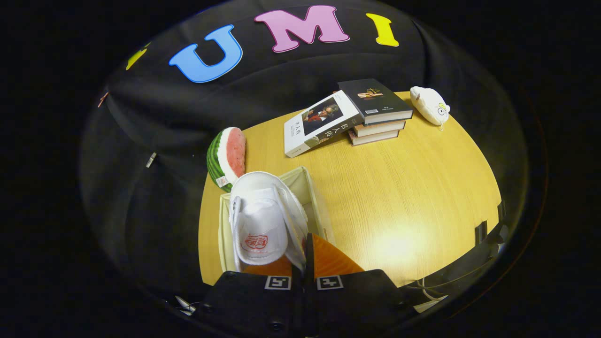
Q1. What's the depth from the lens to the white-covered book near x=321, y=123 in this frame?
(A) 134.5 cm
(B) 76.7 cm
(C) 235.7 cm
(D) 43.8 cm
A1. D

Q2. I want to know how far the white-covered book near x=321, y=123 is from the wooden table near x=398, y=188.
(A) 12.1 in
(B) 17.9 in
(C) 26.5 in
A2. A

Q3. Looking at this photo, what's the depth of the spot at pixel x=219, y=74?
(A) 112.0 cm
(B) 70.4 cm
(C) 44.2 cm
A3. C

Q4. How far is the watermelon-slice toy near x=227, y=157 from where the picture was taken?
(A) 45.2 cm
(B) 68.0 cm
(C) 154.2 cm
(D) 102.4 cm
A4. A

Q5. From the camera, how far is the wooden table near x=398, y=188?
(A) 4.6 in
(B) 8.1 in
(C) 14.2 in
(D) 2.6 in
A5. C

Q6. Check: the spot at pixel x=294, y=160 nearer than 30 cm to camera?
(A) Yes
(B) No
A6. B

